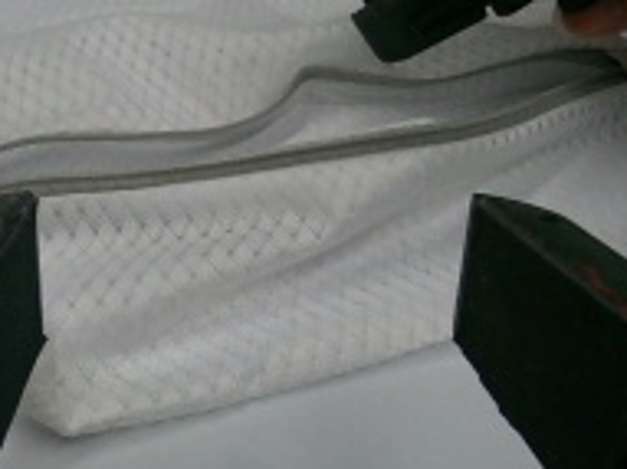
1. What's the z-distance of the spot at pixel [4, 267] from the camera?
8.2 cm from the camera.
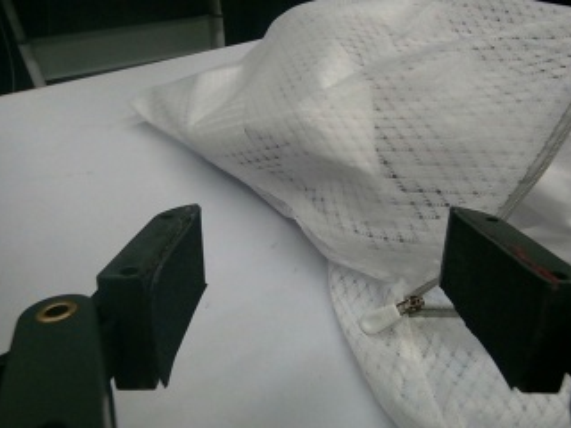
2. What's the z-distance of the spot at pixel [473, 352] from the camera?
17.8 cm from the camera.
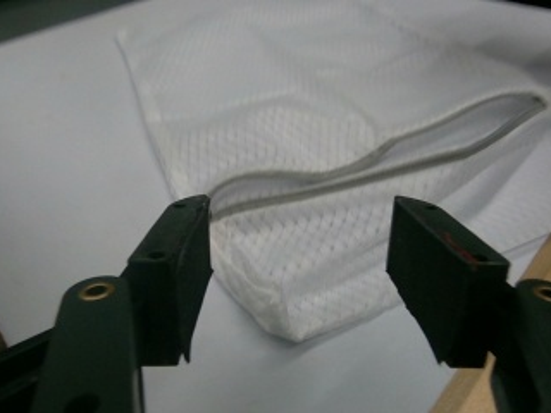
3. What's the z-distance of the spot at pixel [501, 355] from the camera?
6.9 cm from the camera.
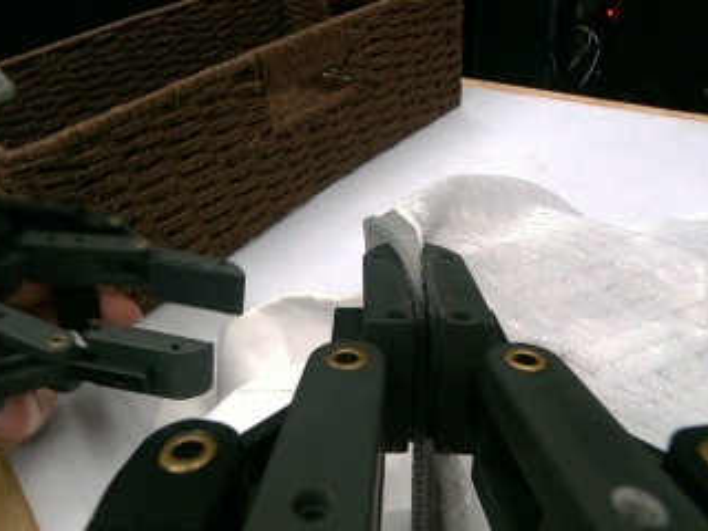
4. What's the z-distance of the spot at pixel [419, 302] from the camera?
9.4 cm from the camera.
